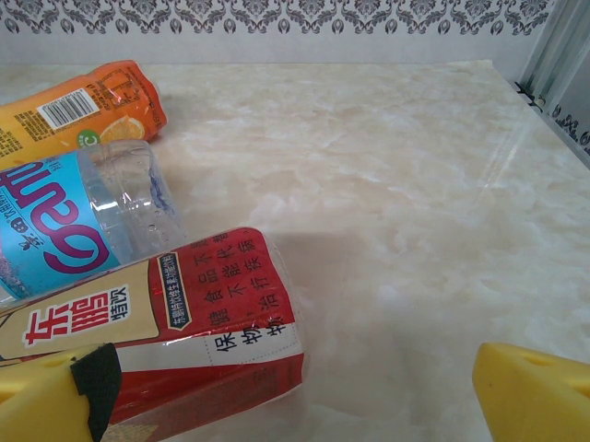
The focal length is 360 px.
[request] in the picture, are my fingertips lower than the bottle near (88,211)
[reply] Yes.
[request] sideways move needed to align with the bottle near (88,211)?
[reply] Best guess: 9.6 centimeters left.
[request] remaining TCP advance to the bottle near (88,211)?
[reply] 8.4 centimeters along the approach axis.
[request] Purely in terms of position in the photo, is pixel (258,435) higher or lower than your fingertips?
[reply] Pixel (258,435) is lower in the photo.
